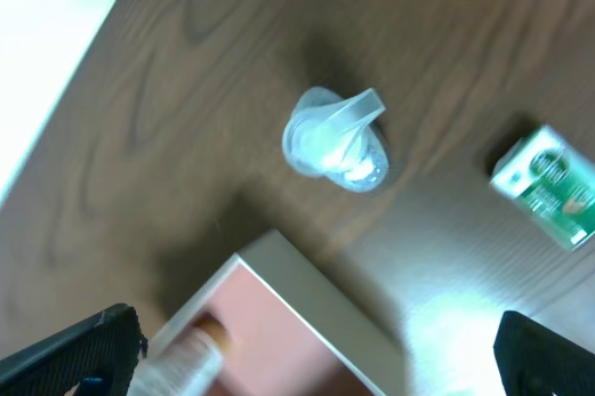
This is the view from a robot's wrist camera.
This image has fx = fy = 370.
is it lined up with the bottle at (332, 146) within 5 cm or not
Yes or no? Yes
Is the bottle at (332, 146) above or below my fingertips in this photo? Above
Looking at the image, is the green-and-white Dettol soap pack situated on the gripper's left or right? Right
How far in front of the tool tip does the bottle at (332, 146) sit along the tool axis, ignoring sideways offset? Around 11.7 cm
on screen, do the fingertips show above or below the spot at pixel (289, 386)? Above
